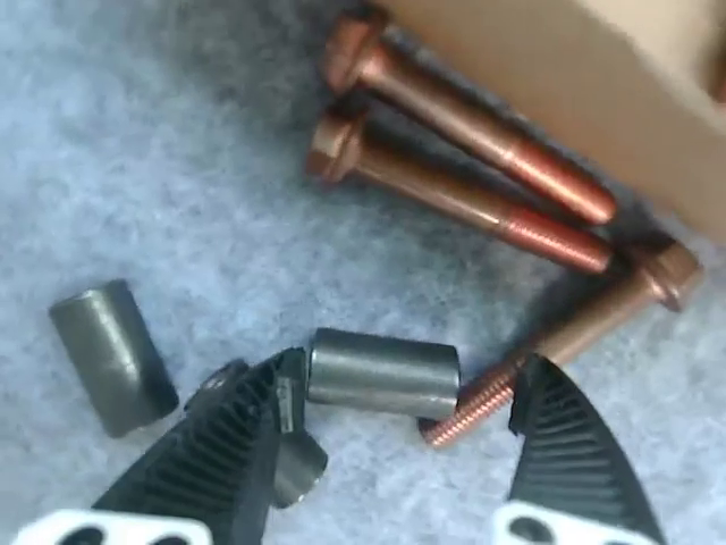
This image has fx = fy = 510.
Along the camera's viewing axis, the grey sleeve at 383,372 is 11.0 centimeters out.
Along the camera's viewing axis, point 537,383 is 10.4 centimeters out.
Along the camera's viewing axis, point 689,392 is 12.5 centimeters out.
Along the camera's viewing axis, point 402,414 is 11.4 centimeters out.
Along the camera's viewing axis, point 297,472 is 11.6 centimeters out.
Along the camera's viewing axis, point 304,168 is 11.6 centimeters out.
